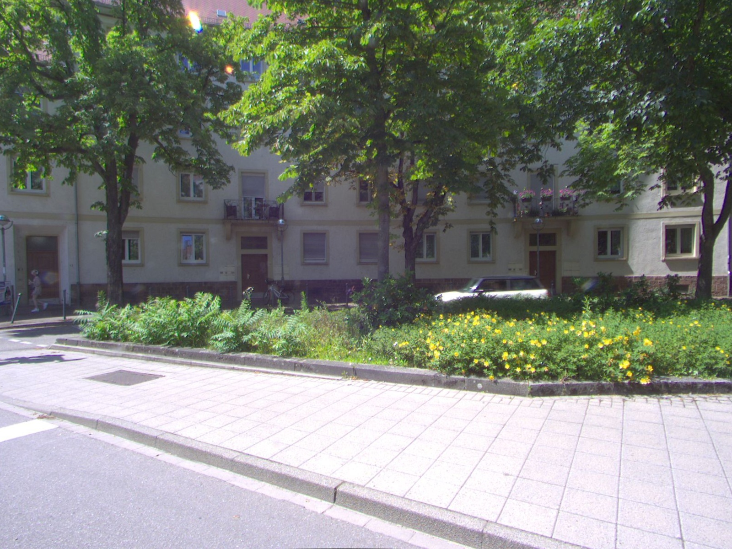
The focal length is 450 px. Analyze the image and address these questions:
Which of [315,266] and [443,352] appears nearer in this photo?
[443,352]

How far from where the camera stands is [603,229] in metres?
23.8

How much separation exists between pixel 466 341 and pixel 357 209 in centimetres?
1925

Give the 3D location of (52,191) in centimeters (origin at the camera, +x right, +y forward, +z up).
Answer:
(-1400, 1942, 356)

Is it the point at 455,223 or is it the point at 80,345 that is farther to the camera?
the point at 455,223

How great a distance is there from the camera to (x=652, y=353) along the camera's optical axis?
484 centimetres

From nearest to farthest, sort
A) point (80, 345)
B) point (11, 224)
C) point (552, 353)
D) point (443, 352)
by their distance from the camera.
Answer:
1. point (552, 353)
2. point (443, 352)
3. point (80, 345)
4. point (11, 224)

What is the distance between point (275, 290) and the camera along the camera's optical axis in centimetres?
2062

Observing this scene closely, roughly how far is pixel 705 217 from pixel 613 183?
361 centimetres

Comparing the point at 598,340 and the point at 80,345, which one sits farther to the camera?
the point at 80,345

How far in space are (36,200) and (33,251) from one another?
228 cm

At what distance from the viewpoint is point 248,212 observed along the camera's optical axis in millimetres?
24107

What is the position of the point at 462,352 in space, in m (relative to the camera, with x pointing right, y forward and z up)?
(1.14, 5.39, -0.90)

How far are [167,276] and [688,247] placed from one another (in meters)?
25.8

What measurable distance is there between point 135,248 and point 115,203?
4.75 metres

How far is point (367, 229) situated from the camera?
958 inches

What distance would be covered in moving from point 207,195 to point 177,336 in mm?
15688

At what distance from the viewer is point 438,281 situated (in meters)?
24.6

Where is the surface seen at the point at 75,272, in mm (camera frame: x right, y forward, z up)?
(-13285, 19857, 94)

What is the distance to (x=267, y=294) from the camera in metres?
20.6

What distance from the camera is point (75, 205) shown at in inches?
782

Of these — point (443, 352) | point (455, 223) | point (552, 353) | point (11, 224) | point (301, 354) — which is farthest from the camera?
point (455, 223)

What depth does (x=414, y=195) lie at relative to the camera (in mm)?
20570
